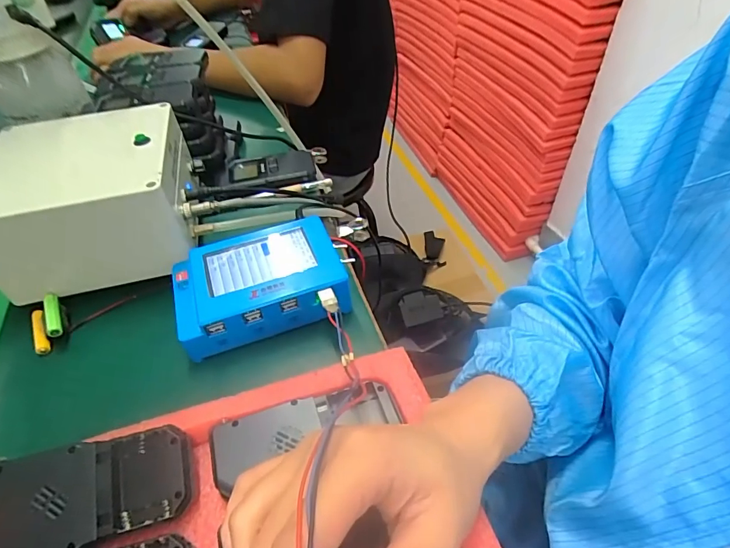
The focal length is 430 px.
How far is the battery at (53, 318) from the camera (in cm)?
37.0
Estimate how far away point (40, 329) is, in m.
0.368
